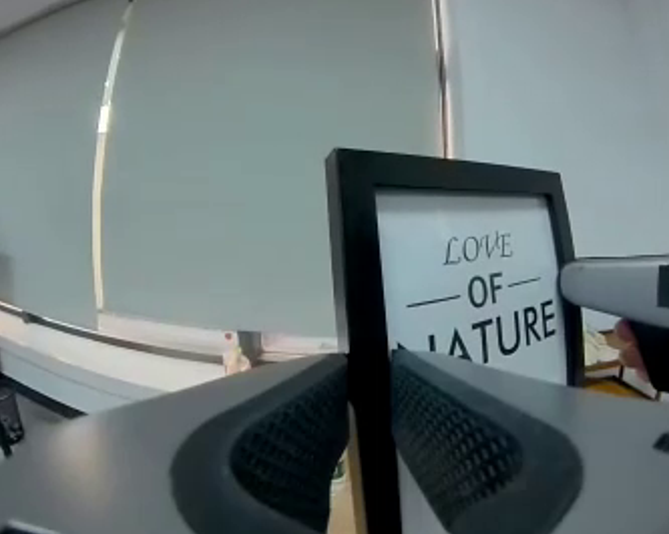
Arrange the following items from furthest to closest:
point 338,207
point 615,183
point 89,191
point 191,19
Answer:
point 89,191 → point 191,19 → point 615,183 → point 338,207

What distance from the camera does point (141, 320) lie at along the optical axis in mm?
1742

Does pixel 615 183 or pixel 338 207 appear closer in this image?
pixel 338 207

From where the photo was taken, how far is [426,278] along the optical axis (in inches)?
4.90

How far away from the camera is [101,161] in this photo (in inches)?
63.76

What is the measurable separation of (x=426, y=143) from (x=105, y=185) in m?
1.910

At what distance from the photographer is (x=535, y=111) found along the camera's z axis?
3.593ft

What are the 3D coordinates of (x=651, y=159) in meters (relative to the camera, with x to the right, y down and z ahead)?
(1.689, -0.490, 1.047)

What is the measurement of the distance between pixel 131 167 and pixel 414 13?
73.75 inches

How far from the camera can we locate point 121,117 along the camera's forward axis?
5.110 feet

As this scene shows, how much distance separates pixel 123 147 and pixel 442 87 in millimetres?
1887

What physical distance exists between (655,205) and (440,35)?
1530mm

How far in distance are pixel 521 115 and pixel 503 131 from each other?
13.2 centimetres

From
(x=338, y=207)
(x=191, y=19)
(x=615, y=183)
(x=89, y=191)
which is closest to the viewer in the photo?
(x=338, y=207)

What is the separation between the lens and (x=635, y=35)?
0.917 metres

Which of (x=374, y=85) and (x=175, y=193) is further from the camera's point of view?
(x=175, y=193)

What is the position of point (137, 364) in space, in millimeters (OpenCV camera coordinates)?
(-1135, 595, 1658)

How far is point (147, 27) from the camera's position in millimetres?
1448

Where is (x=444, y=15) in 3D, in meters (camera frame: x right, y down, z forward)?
(0.577, -1.346, 1.212)

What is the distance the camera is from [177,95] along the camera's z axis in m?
1.494

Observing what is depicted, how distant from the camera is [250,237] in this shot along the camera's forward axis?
61.55 inches

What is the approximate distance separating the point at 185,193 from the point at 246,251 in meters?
0.472

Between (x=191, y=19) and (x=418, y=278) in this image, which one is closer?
(x=418, y=278)
